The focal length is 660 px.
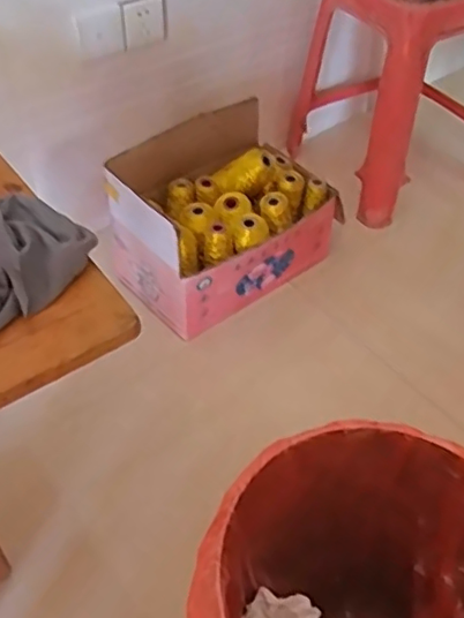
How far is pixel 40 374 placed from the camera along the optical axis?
477mm

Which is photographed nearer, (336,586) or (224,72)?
(336,586)

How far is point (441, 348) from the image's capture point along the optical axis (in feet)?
4.465

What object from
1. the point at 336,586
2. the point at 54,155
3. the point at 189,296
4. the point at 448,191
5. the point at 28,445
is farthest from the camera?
the point at 448,191

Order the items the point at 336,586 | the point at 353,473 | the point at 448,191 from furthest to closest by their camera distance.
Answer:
the point at 448,191, the point at 336,586, the point at 353,473

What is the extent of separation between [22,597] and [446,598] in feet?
1.759

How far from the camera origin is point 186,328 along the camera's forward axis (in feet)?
3.819

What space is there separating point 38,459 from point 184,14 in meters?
0.814

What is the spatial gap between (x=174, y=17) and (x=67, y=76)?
0.226 meters

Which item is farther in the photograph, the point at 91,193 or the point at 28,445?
the point at 91,193

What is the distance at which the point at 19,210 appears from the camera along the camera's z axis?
55.2 centimetres

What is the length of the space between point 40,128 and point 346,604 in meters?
0.911

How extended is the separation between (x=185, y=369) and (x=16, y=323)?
0.647m

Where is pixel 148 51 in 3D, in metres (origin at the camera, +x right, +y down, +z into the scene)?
(-0.155, -0.477, 1.191)

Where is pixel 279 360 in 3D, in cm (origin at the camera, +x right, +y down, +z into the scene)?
(8.6, 9.1, 120.3)

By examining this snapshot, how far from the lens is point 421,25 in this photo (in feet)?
3.715

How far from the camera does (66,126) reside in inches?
47.60

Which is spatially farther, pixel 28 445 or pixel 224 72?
pixel 224 72

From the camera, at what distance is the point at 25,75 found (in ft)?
3.572

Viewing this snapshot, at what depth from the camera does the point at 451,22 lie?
3.772 feet

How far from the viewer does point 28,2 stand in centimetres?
100.0

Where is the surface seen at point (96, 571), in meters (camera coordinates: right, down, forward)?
(-0.186, 0.358, 0.930)

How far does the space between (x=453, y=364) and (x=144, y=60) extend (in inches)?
33.02
